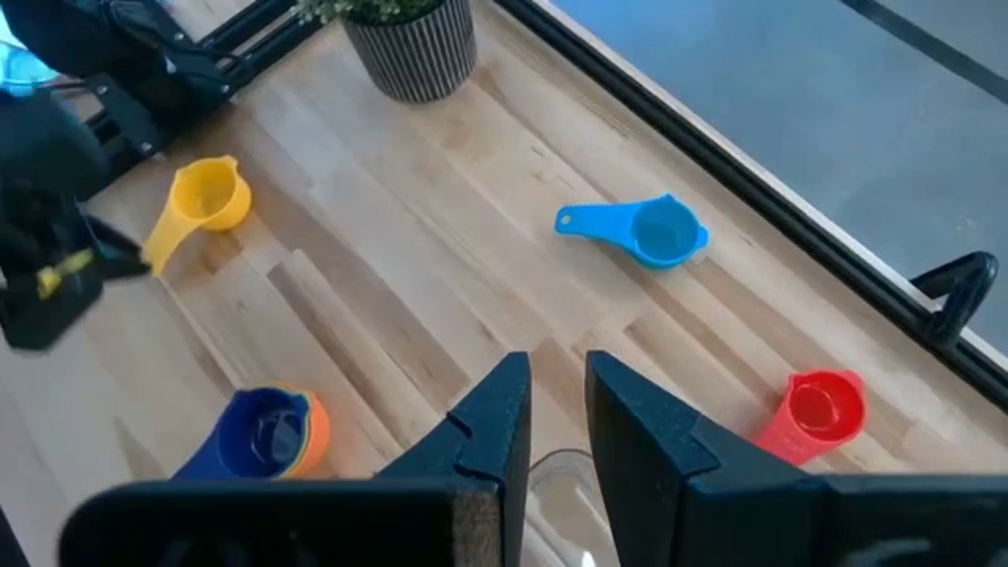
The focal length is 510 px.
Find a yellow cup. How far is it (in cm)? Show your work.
Pixel: (208, 203)
Endpoints: (151, 233), (239, 177)
Size in pixels = sqrt((239 - 151)^2 + (233 - 177)^2) = 104 px
Physical size ≈ 10.2 cm
Distance from the camera = focal length * physical size / size in pixels = 510 * 10.2 / 104 = 50.0 cm
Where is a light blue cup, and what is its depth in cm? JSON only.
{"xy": [652, 227], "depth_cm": 48.8}
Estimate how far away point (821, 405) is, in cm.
43.5
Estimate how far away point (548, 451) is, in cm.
45.6
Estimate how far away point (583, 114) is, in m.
0.56
